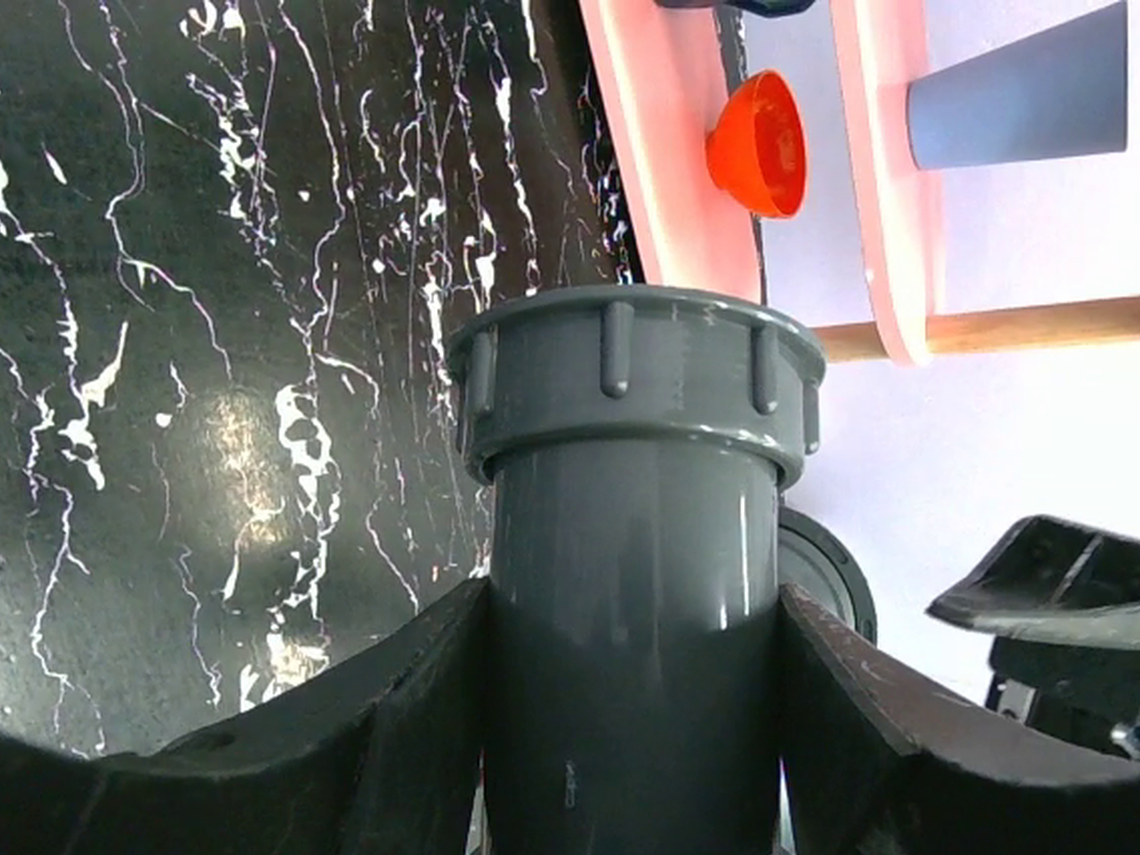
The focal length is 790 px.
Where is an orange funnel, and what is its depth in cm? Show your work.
Pixel: (759, 143)
Edges: (755, 75), (755, 215)
Size in the image = 215 - 75 = 140 px
Actual size ≈ 10.3 cm
Depth = focal length × actual size / size in the image = 790 × 10.3 / 140 = 58.1 cm
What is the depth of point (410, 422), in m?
0.419
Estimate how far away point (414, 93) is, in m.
0.419
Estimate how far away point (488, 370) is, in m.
0.125
